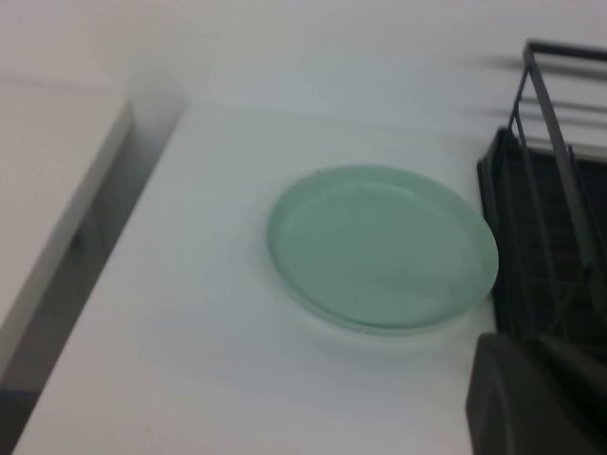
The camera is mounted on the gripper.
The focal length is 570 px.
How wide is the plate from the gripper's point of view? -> I'd put it at 19.1 cm.
